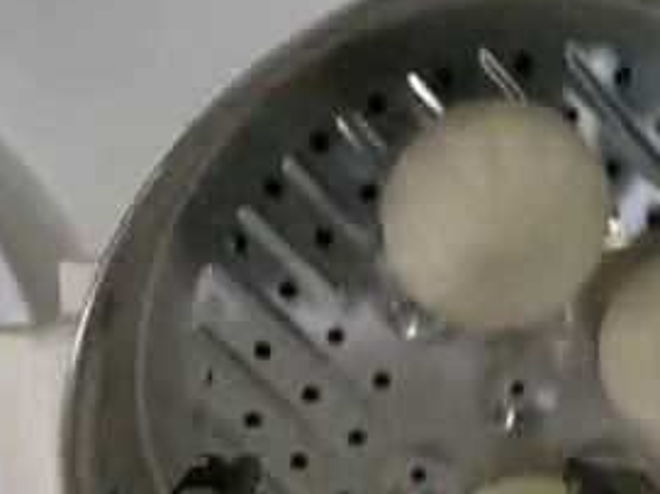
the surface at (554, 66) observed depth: 0.275 metres
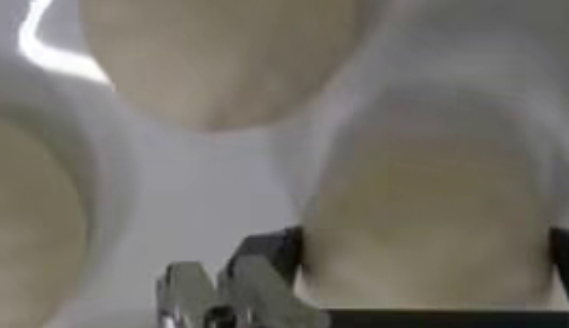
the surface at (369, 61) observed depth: 0.223 metres
